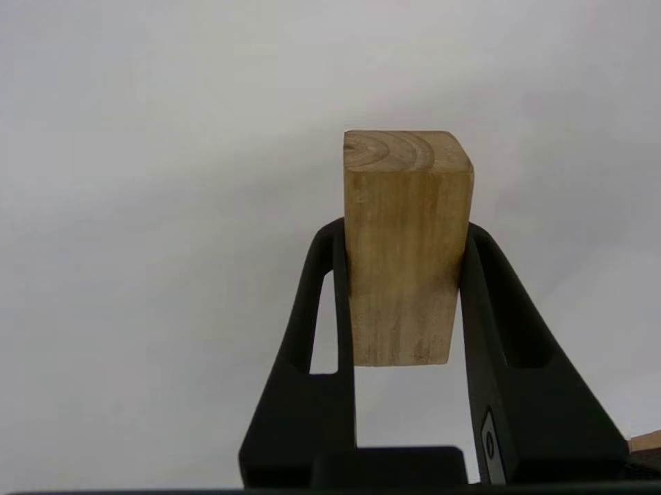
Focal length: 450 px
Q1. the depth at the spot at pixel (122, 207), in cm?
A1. 24.5 cm

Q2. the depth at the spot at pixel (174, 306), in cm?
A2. 26.3 cm

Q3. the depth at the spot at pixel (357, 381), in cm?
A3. 27.3 cm

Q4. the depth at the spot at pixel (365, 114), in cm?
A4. 22.4 cm

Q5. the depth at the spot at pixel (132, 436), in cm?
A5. 29.3 cm

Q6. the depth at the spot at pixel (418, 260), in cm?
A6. 10.9 cm

